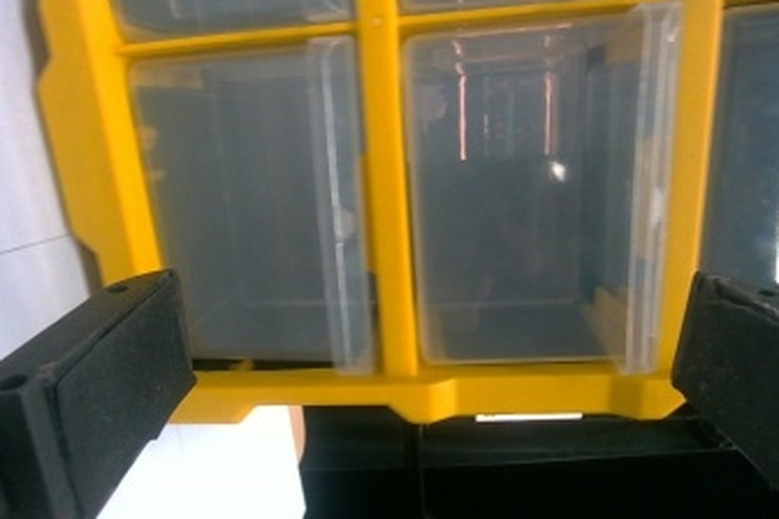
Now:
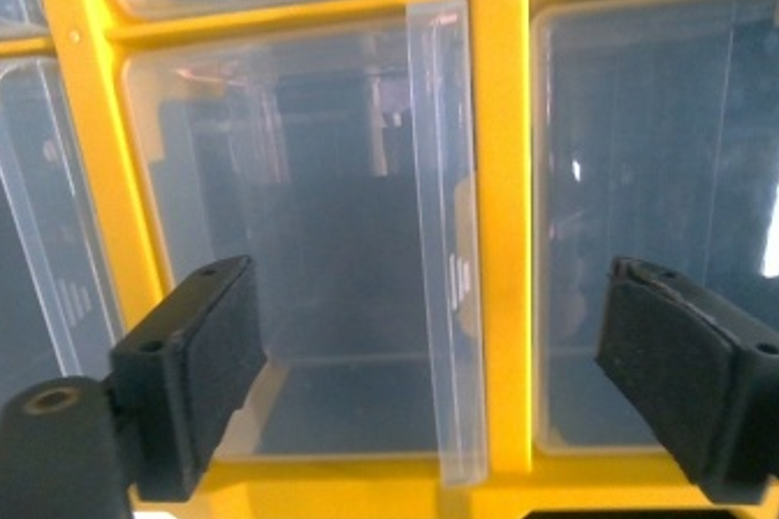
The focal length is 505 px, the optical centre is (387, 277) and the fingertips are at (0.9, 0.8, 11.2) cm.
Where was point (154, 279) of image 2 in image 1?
[403, 220]
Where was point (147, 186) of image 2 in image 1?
[408, 145]
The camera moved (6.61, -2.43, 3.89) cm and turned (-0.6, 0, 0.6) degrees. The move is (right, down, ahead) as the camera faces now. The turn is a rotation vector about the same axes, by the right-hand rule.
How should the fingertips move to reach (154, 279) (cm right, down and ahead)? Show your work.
Same point in image 1: (403, 220)
Lens distortion: small
Corrected for the turn = (403, 220) rotated by (0.6, 0, -0.6) degrees = (402, 214)
Disparity in x = 402 - 154 = 248 px
Pixels from centre = 402 - 387 = 15 px
Depth = (focal length × move right - pixels from centre × move ahead) / disparity = (505 × 6.61 - 15 × 3.89) / 248 = (3338.05 - 58.35) / 248 = 3279.7 / 248 = 13.2 cm
Right of the camera = (x - centre x) × depth / focal length = (154 - 387) × 13.2 / 505 = -6.1 cm
Down from the camera = (y - centre y) × depth / focal length = (279 - 277) × 13.2 / 505 = 0.1 cm
Offset = (right, down, depth) - fingertips = (-6.1, 0.1, 13.2) - (0.9, 0.8, 11.2) = (-7.0, -0.7, 2.0) cm
Would closing now pinch that exact spot? no
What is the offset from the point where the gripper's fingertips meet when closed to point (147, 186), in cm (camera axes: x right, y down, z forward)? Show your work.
Same point in image 1: (408, 145)
Lens distortion: small
Corrected for the turn = (408, 145) rotated by (0.6, 0, -0.6) degrees = (407, 139)
Disparity in x = 407 - 147 = 260 px
Pixels from centre = 407 - 387 = 20 px
Depth = (focal length × move right - pixels from centre × move ahead) / disparity = (505 × 6.61 - 20 × 3.89) / 260 = (3338.05 - 77.8) / 260 = 3260.25 / 260 = 12.5 cm
Right of the camera = (x - centre x) × depth / focal length = (147 - 387) × 12.5 / 505 = -5.9 cm
Down from the camera = (y - centre y) × depth / focal length = (186 - 277) × 12.5 / 505 = -2.3 cm
Offset = (right, down, depth) - fingertips = (-5.9, -2.3, 12.5) - (0.9, 0.8, 11.2) = (-6.8, -3.1, 1.3) cm
Would closing now pinch that exact spot? no
